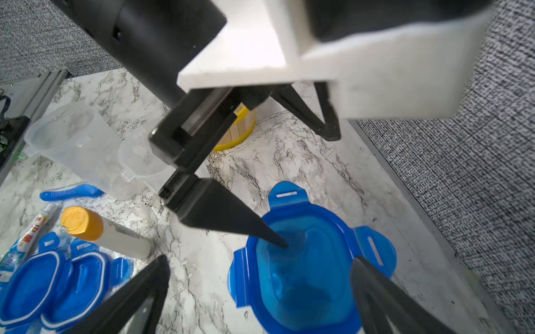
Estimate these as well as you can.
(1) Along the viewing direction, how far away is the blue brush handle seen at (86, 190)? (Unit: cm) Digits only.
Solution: 32.8
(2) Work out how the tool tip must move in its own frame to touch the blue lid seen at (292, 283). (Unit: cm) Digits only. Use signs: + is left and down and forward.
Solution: -2.0, 3.5, 1.5
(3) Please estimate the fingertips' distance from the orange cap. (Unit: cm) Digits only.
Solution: 19.7
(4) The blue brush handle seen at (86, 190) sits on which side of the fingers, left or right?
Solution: left
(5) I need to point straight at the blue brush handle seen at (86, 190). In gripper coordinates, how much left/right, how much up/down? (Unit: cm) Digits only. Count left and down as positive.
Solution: 30.8, 10.1
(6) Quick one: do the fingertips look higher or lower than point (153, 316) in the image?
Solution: higher
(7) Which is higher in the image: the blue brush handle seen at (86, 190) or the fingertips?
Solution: the blue brush handle seen at (86, 190)
